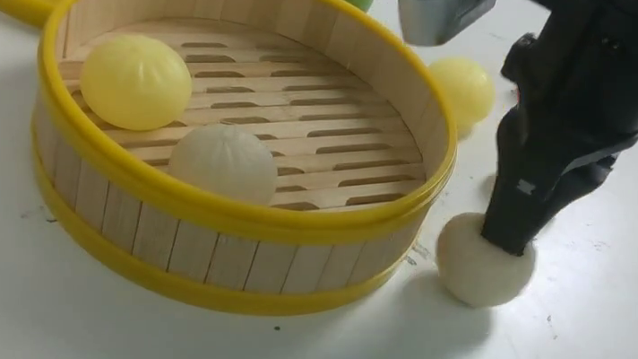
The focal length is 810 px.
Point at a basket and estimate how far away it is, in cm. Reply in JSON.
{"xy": [305, 75], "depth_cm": 50.5}
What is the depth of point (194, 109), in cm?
44.3
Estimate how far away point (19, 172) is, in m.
0.413
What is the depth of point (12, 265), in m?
0.374
